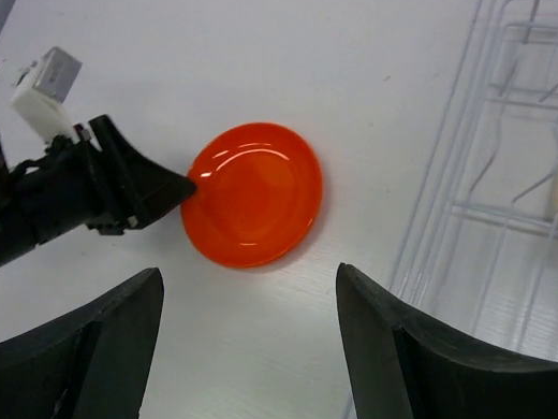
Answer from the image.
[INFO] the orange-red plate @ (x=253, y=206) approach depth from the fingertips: 20.2 centimeters
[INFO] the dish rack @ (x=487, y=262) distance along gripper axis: 11.0 centimeters
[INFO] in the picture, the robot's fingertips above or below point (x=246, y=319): above
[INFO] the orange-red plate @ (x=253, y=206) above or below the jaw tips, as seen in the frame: above
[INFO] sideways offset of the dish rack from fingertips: right 18.6 centimeters
